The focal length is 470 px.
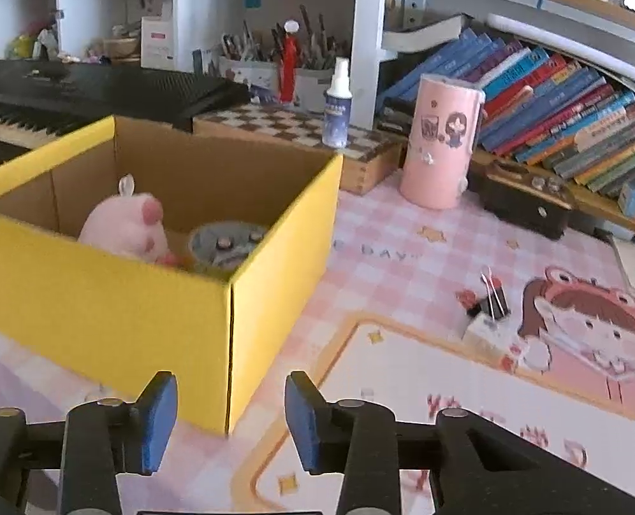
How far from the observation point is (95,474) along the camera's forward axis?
0.201 ft

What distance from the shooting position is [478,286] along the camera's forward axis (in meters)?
0.471

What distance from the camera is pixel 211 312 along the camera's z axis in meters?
0.227

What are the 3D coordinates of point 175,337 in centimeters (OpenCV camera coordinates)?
(-7.5, 4.3, 24.3)

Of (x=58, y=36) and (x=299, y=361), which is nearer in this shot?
(x=299, y=361)

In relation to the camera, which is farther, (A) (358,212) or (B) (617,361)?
(A) (358,212)

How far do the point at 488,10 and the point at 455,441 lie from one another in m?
0.883

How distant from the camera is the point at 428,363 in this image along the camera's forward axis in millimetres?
365

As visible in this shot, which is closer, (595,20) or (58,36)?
(595,20)

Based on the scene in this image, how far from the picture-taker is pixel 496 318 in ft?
1.378

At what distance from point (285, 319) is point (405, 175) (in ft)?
1.140

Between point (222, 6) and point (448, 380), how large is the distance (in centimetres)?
94.0

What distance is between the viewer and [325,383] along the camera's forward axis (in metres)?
0.334

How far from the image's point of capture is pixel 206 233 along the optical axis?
1.329 feet

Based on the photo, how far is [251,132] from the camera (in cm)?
65.0

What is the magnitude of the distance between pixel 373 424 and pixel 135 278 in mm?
177

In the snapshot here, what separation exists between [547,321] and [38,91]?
3.216 ft

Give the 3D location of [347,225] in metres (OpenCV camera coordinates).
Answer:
(0.035, -0.037, 0.544)

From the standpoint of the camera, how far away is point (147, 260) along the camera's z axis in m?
0.359

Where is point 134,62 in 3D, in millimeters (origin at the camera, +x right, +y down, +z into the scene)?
(-425, -482, 1025)

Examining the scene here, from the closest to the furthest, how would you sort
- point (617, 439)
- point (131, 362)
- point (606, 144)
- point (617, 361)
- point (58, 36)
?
point (131, 362) < point (617, 439) < point (617, 361) < point (606, 144) < point (58, 36)

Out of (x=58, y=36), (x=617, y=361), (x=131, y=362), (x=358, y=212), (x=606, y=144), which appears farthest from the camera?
(x=58, y=36)

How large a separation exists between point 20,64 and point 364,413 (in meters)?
1.294
